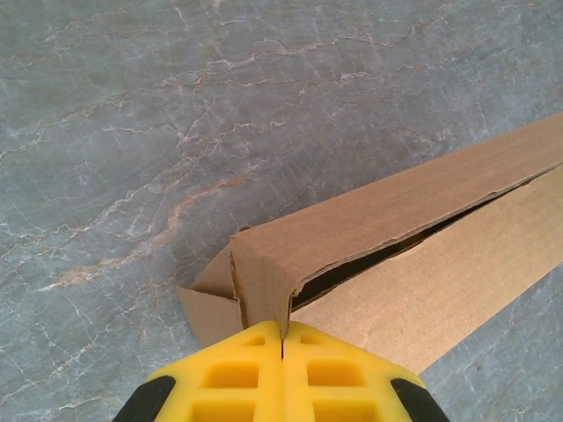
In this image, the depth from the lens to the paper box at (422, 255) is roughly 131 mm.
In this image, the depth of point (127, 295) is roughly 249 mm.
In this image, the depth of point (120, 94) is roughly 265 mm.
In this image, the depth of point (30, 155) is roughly 237 mm.
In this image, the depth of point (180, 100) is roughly 282 mm.
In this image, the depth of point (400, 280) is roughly 126 mm.
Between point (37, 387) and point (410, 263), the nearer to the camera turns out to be point (410, 263).
